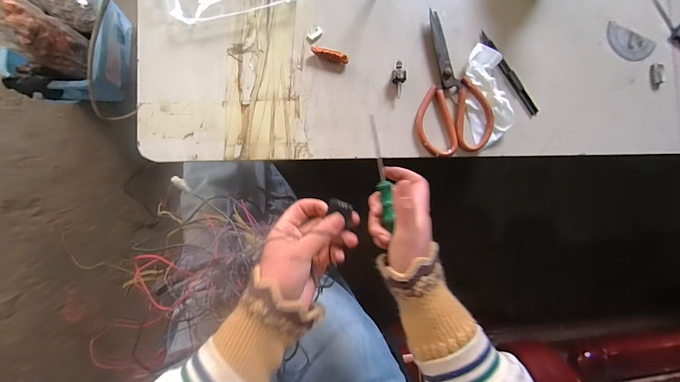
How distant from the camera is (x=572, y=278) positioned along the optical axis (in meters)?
0.777

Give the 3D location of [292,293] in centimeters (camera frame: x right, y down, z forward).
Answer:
(-4.5, 9.7, 30.2)

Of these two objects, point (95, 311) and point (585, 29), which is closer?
point (585, 29)

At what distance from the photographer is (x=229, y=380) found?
27.8 centimetres

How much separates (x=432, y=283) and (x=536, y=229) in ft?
2.351

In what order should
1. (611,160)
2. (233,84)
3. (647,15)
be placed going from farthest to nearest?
(611,160), (647,15), (233,84)

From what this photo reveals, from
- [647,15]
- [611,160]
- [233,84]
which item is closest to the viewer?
[233,84]

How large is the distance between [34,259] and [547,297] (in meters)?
1.318

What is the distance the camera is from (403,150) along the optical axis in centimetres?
44.2

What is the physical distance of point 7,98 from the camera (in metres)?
0.807

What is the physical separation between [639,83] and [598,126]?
82 millimetres

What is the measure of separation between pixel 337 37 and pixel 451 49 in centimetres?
16.2

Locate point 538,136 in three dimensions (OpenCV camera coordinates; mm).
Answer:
(283, -77, 454)

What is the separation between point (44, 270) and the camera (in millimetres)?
804

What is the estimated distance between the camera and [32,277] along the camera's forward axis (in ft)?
2.637

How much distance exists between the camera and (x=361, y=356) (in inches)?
18.20

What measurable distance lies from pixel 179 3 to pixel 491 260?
3.207 ft

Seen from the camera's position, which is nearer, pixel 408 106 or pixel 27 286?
pixel 408 106

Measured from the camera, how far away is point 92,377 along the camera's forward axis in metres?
0.761

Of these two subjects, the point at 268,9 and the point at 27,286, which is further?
the point at 27,286

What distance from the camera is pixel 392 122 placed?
44.5 centimetres

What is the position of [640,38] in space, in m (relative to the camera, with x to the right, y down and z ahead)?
(0.439, -0.223, 0.465)

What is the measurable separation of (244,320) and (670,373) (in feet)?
2.565
